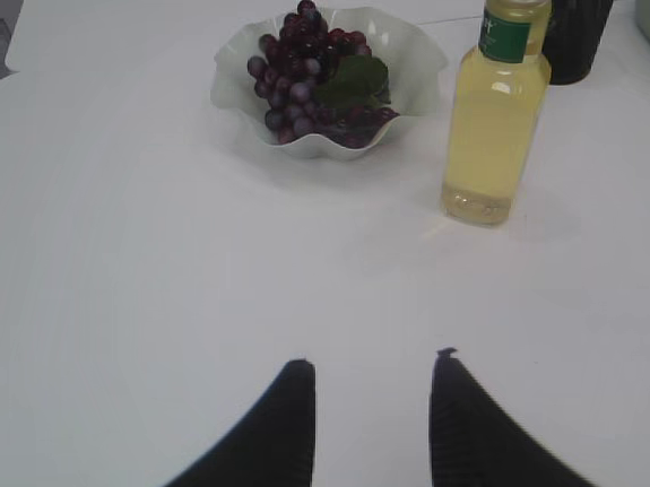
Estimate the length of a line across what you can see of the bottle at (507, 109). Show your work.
True span ~ 5.5 cm
Edges: (456, 97), (536, 117)
Span in pixels = sqrt((536 - 456)**2 + (117 - 97)**2) = 82 px
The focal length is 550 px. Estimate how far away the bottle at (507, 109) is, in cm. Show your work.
Depth = focal length * true span / span in pixels = 550 * 5.5 / 82 = 36.9 cm
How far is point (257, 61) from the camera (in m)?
0.509
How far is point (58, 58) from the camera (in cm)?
62.4
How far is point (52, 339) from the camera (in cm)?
40.2
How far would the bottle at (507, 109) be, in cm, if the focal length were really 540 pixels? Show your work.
Depth = focal length * true span / span in pixels = 540 * 5.5 / 82 = 36.2 cm
